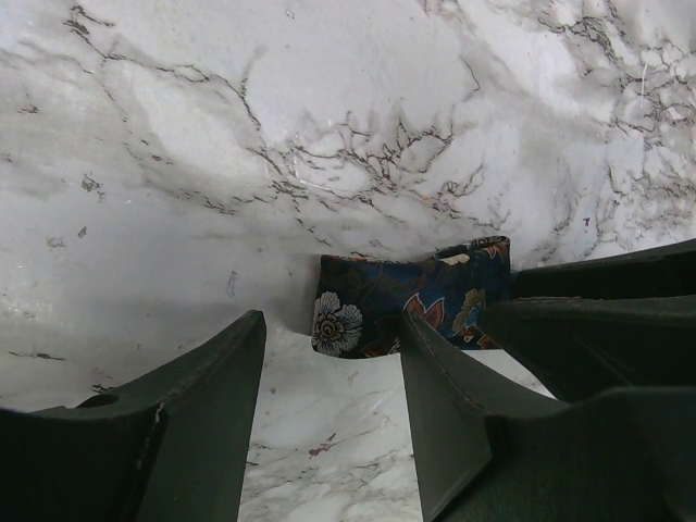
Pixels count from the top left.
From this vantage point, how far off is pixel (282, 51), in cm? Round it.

I'd estimate 15 cm.

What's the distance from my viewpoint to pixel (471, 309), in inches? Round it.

7 in from the camera.

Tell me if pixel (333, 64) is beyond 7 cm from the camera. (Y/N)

Y

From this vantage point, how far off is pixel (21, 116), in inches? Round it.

Approximately 5 in.

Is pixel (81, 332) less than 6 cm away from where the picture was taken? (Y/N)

N

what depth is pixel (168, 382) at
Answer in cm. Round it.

Maybe 9 cm.

